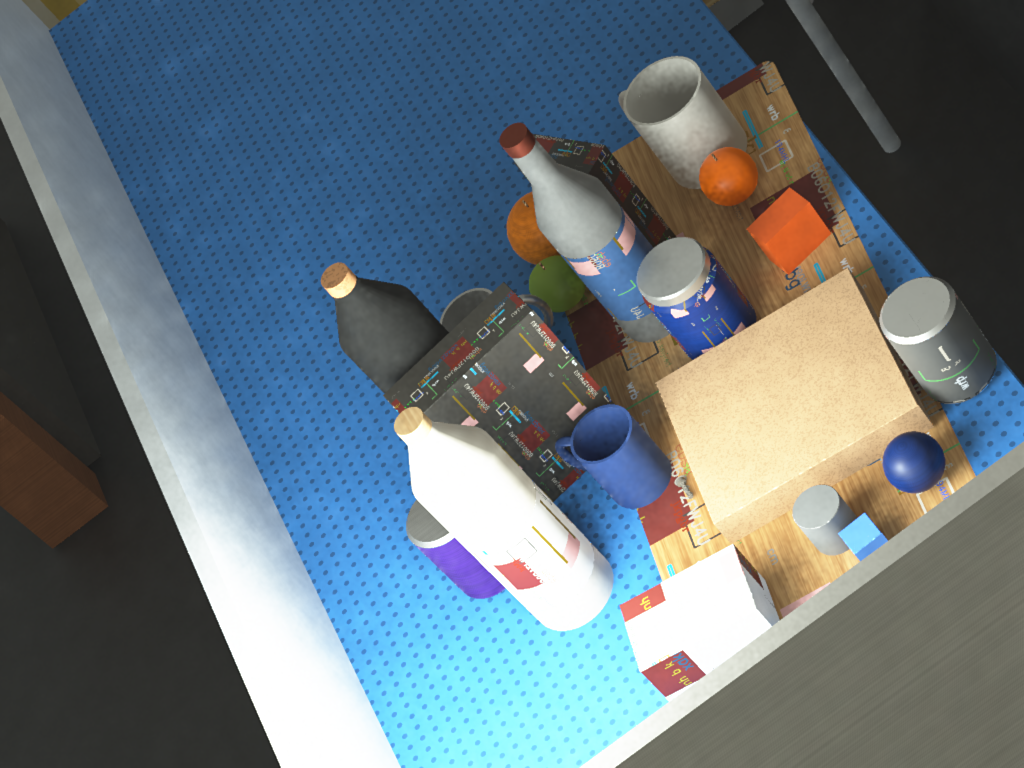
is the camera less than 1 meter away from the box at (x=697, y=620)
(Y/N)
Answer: N.
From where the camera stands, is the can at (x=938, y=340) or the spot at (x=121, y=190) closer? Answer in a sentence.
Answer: It looks like the can at (x=938, y=340) is nearer.
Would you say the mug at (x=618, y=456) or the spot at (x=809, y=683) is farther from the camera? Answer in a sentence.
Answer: The mug at (x=618, y=456) is farther.
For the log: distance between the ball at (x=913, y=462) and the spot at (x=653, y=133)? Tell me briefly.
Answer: 0.52 meters
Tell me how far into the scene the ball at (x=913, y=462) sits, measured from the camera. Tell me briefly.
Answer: Estimated at 2.45 meters.
